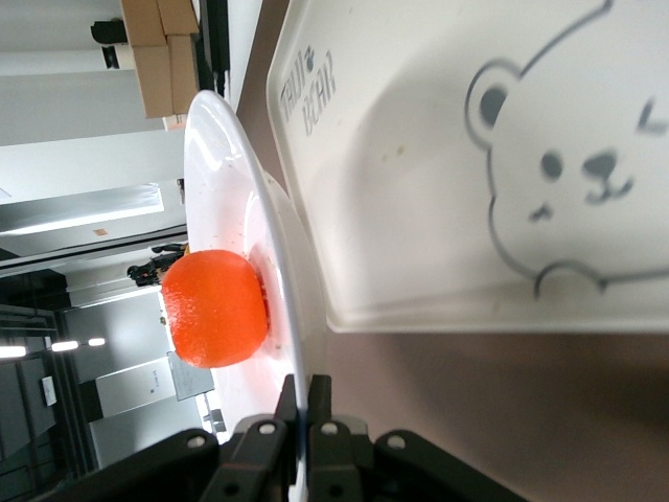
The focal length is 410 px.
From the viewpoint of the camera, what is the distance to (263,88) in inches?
18.77

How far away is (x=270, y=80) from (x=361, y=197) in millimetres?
197

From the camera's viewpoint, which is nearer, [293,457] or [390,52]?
[293,457]

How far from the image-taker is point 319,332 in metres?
0.166

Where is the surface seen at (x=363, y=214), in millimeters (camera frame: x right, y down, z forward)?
(20, -29, 309)

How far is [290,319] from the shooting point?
0.131 metres

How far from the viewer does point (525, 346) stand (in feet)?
0.617

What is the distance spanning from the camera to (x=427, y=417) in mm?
286

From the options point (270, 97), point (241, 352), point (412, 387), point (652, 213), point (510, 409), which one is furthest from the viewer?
point (270, 97)

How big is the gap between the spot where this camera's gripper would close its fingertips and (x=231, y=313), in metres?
0.079

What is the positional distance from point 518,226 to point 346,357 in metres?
0.273

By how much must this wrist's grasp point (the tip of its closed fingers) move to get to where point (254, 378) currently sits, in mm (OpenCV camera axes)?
(-44, 24, 104)

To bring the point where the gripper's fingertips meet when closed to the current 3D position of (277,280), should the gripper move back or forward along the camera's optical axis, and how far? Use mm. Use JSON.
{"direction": "forward", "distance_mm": 67}

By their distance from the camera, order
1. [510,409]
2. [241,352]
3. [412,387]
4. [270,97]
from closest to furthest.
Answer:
[510,409] < [241,352] < [412,387] < [270,97]

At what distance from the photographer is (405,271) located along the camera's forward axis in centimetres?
26.9

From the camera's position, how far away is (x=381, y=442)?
0.363 feet

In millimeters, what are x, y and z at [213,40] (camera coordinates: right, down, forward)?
(-192, -330, 624)

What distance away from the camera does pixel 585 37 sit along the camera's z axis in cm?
13.2

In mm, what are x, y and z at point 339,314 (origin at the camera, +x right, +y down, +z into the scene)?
(2, 60, 398)

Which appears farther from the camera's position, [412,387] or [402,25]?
[412,387]

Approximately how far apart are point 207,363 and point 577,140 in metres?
0.204

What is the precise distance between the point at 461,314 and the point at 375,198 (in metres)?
0.104

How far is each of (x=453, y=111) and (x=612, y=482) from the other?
0.569ft

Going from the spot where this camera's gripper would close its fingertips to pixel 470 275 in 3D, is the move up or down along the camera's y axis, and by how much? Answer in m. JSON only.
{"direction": "up", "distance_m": 0.048}

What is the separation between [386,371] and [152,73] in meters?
0.851

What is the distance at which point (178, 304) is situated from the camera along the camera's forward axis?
216mm

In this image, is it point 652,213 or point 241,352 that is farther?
point 241,352
